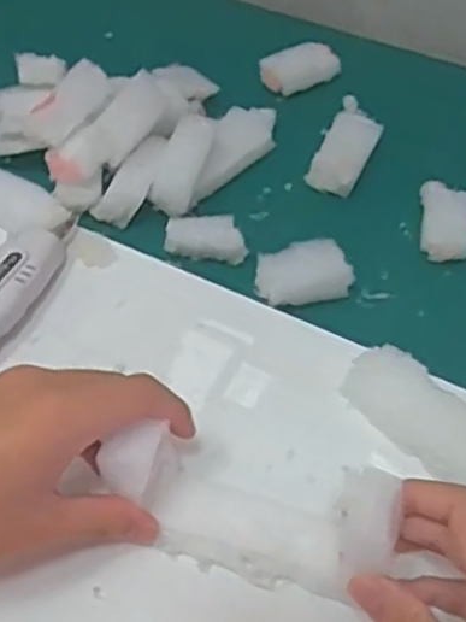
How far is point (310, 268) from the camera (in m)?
0.457
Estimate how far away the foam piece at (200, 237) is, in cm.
47.8
